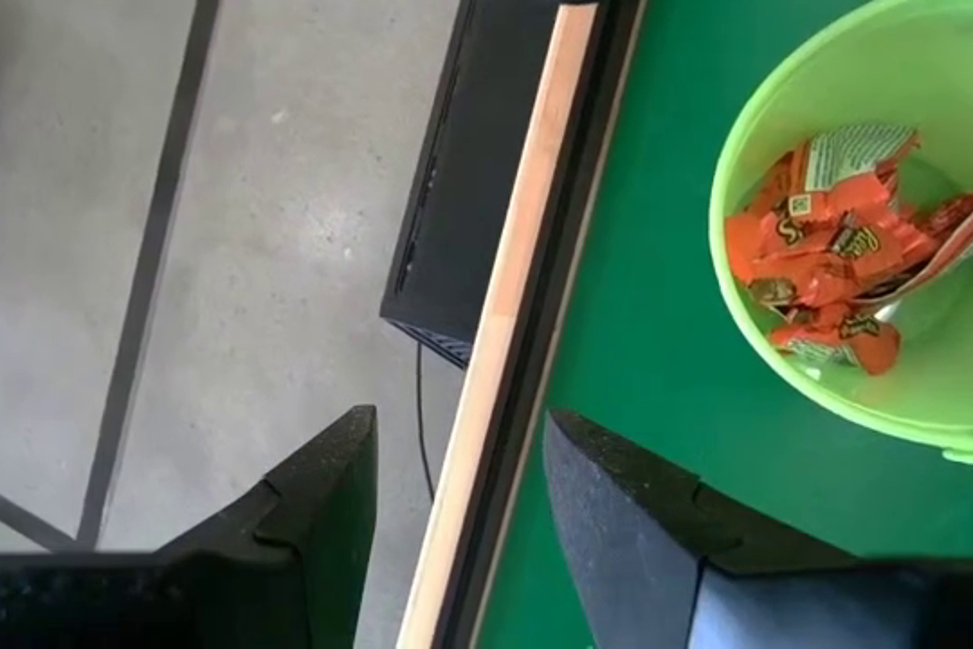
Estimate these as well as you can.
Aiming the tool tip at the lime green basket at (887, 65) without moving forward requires 16.3 centimetres right and 7.4 centimetres up.
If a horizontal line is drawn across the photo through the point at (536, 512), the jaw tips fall above it.
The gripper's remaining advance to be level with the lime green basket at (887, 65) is 13.5 centimetres.
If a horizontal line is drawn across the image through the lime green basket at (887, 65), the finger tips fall below it.
